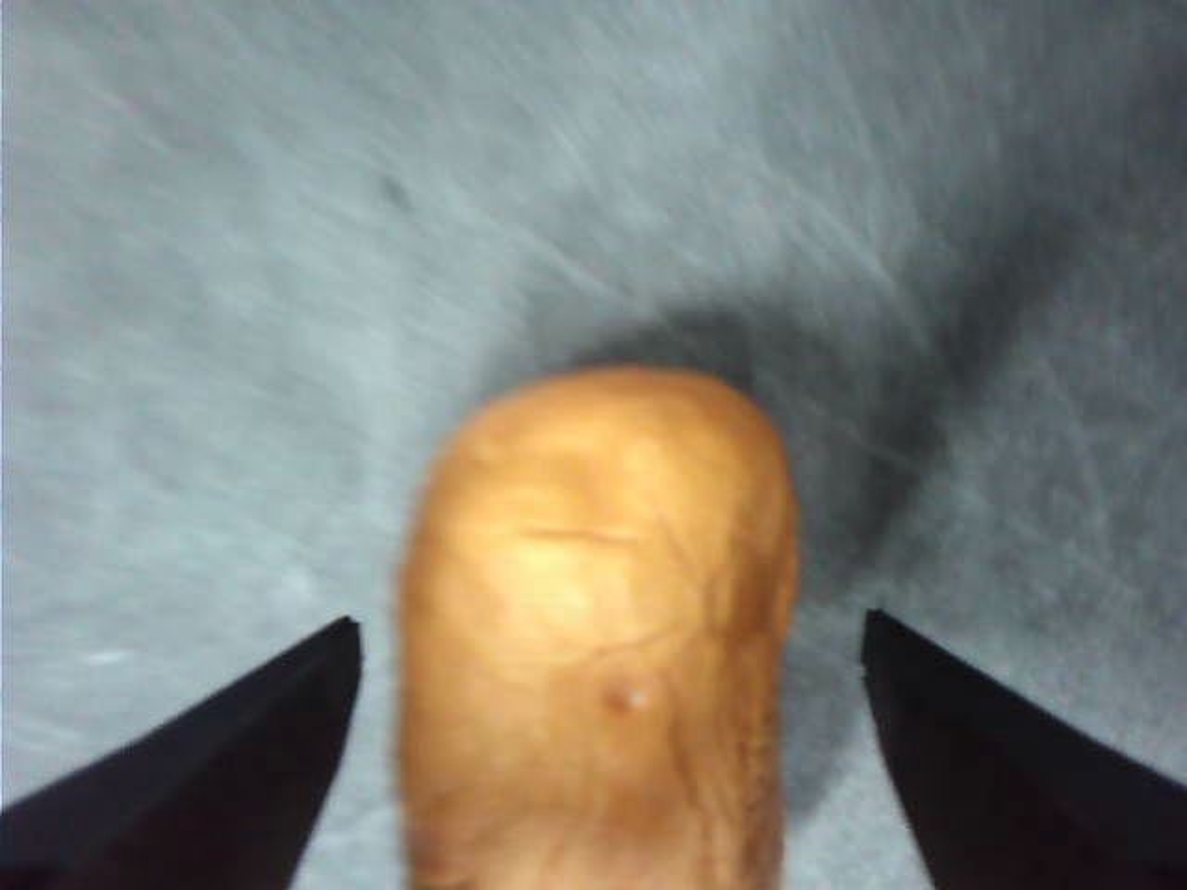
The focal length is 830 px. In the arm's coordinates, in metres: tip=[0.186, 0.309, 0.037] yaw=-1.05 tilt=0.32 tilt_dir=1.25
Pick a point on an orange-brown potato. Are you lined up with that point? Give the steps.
Orange-brown potato: at (599, 573)
Going straight down, the gripper lands at: (615, 643)
Offset right in the picture ~ 0.005 m
Offset up in the picture ~ 0.021 m
Picture right, in the arm's axes = (cos(yaw), sin(yaw)) = (cos(-1.05), sin(-1.05)) = (0.498, -0.867)
Picture up, in the arm's axes = (-sin(yaw), cos(yaw)) = (0.867, 0.498)
Move = offset right * picture right + offset up * picture up = 0.005 * (0.498, -0.867) + 0.021 * (0.867, 0.498) = (0.021, 0.006) m
Target = tip + move = (0.186, 0.309) + (0.021, 0.006) = (0.207, 0.315) m
Distance to move = sqrt(0.021**2 + 0.006**2) = 0.022 m
Lined up (within 0.02 m)? 0.022 >= 0.02, so no
